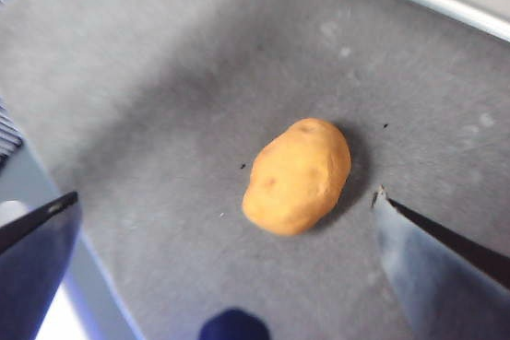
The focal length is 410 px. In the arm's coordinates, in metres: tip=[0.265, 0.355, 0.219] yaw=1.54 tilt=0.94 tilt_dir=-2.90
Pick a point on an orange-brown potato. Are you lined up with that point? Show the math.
Orange-brown potato: pixel (298, 174)
Going straight down, the gripper lands at: (320, 293)
Gap right in the image ≈ 0.001 m
Gap up in the image ≈ 0.069 m
Image right, in the arm's axes = (cos(yaw), sin(yaw)) = (cos(1.54), sin(1.54)) = (0.031, 1.000)
Image up, in the arm's axes = (-sin(yaw), cos(yaw)) = (-1.000, 0.031)
Move = gap right × image right + gap up × image up = 0.001 × (0.031, 1.000) + 0.069 × (-1.000, 0.031) = (-0.069, 0.003) m
Goal = tip + move = (0.265, 0.355) + (-0.069, 0.003) = (0.196, 0.358) m
Length of the move = √((-0.069)² + 0.003²) = 0.069 m
Lined up (within 0.02 m)? 0.069 ≥ 0.02, so no
